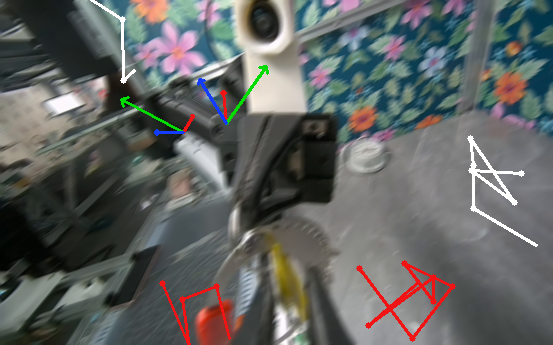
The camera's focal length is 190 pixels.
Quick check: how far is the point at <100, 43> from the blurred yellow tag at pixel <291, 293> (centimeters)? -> 89.5 cm.
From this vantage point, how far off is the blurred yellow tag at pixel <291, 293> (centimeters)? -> 7.6 cm.
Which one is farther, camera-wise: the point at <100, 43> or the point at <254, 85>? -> The point at <100, 43>.
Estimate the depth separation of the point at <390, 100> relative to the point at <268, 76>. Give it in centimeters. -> 56.0 cm.
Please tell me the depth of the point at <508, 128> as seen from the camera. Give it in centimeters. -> 56.2 cm.
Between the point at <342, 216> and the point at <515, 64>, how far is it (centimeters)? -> 64.1 cm.
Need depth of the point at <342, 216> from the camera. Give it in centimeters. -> 51.3 cm.
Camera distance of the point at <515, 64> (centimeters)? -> 54.9 cm.
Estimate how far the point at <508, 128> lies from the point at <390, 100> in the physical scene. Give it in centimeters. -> 33.0 cm.
